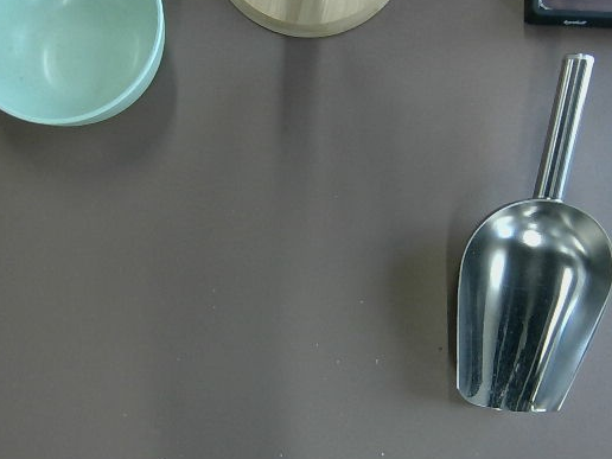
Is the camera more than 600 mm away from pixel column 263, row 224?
No.
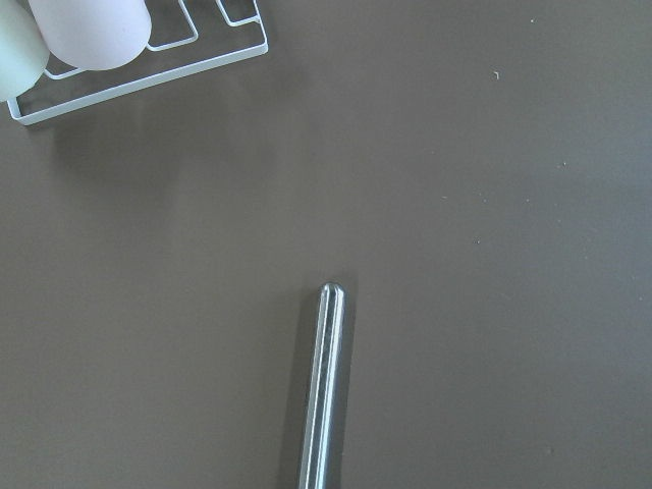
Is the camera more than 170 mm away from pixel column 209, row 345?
Yes.
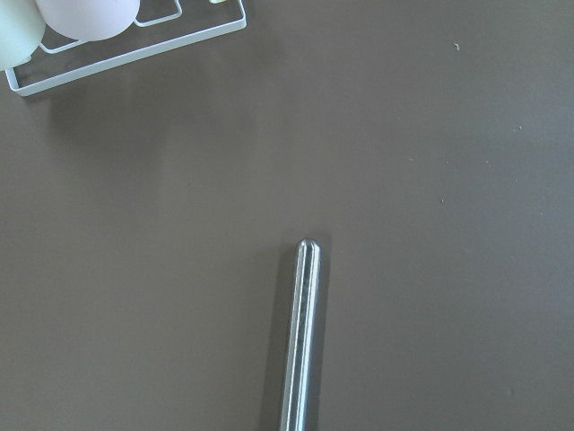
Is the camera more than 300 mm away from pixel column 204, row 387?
Yes.
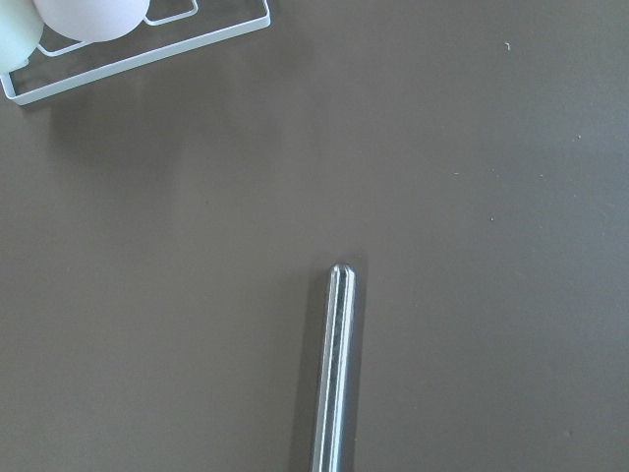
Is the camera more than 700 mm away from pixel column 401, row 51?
No.
